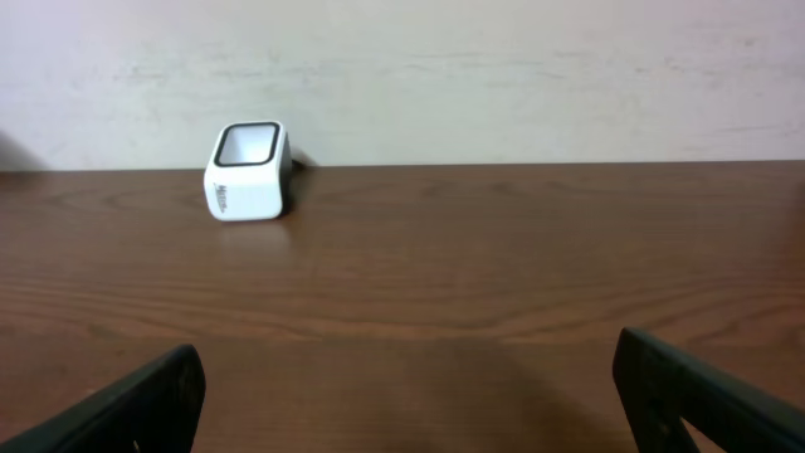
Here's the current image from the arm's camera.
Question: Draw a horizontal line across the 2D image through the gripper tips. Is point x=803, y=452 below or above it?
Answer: below

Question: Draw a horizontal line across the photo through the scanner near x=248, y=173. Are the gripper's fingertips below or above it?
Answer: below

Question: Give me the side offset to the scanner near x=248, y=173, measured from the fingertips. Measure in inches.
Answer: left by 6.9 inches

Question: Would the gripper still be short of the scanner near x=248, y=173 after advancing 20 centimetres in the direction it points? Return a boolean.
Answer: true

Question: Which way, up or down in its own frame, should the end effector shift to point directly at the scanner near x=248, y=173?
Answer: down

